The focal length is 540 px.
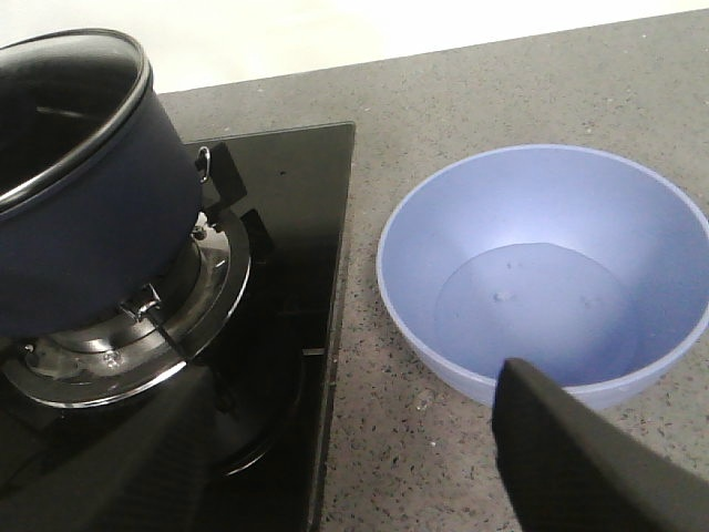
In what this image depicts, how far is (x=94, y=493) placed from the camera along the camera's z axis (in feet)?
0.227

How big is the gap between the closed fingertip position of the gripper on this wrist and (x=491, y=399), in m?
0.129

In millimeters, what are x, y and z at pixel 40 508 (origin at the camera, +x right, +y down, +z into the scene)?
(-38, 31, 66)

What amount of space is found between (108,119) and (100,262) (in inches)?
2.74

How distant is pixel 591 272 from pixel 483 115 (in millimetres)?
185

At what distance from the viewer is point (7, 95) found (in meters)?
0.281

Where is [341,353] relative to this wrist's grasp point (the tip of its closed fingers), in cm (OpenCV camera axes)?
(-1.1, 2.7, 20.8)

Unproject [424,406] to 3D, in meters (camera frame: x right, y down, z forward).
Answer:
(0.035, 0.081, 0.292)

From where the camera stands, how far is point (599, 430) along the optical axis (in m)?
0.084

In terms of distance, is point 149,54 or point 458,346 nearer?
point 458,346

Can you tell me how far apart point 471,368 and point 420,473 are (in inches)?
2.42

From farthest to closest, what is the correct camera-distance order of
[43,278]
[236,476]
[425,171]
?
[425,171] → [236,476] → [43,278]

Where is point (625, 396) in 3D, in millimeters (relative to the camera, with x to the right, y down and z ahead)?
(106, 56, 217)

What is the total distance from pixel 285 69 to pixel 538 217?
336 millimetres

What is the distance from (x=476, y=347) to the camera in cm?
30.3

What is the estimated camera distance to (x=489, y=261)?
0.337 m

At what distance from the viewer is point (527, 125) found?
429 millimetres

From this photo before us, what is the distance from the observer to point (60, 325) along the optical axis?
28.2cm

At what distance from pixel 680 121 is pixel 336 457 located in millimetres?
337

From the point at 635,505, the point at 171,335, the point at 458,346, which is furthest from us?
the point at 171,335

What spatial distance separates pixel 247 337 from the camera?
13.42 inches

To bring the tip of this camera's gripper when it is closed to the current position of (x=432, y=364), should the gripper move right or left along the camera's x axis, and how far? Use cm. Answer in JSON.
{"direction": "right", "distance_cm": 3.1}

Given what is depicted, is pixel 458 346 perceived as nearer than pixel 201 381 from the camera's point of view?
No

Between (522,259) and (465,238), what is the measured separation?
1.47 inches

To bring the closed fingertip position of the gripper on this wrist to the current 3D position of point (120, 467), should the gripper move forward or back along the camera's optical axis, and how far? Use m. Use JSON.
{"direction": "back", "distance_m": 0.042}

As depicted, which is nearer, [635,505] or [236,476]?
[635,505]

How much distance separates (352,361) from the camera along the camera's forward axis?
320 mm
